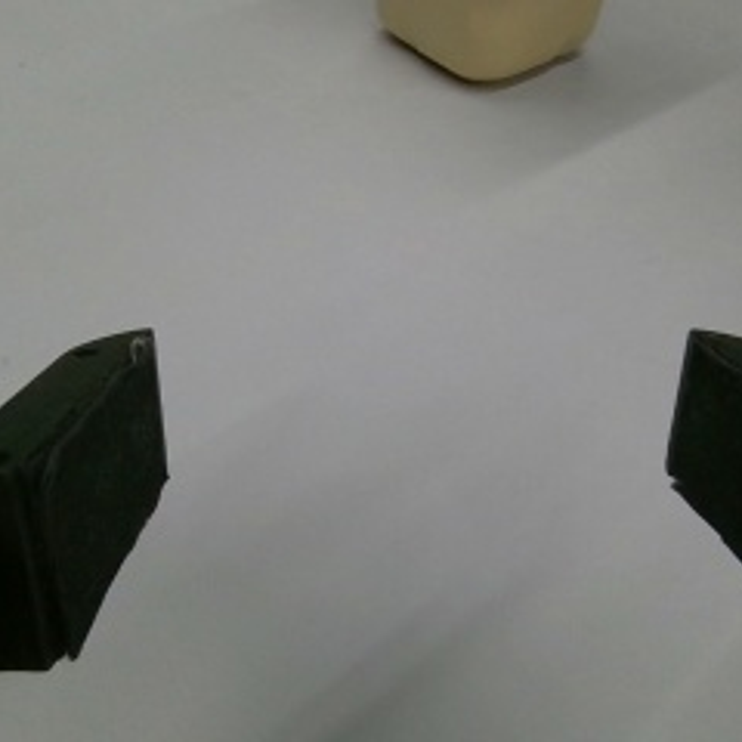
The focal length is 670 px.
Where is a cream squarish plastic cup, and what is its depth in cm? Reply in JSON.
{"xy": [490, 38], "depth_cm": 27.4}
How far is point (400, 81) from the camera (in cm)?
29.7
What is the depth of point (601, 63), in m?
0.318
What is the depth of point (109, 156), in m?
0.253
